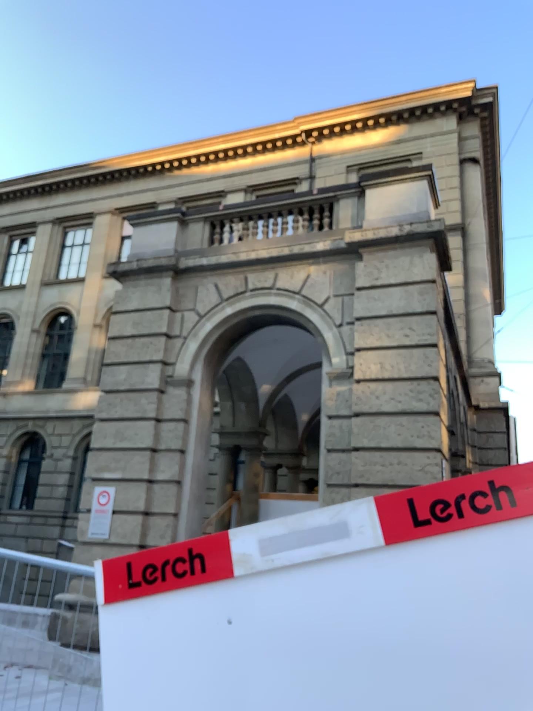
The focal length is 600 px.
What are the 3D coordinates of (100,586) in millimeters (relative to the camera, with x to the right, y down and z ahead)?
(-573, 825, 2070)

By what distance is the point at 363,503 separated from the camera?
1882 mm

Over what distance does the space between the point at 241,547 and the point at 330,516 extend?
0.32m

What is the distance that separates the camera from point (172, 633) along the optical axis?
196 cm

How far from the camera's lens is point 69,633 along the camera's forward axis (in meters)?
2.41

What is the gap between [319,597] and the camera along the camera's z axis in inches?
72.8

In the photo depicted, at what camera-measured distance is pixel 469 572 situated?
5.65 ft

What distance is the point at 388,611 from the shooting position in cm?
177

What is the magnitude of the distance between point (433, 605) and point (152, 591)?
91 centimetres

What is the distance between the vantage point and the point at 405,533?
181cm

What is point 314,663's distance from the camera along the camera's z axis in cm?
179

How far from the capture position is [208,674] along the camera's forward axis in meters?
1.88

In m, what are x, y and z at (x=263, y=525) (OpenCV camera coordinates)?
(-0.01, 0.58, 1.97)

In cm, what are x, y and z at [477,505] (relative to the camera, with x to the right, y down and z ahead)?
(62, 46, 176)
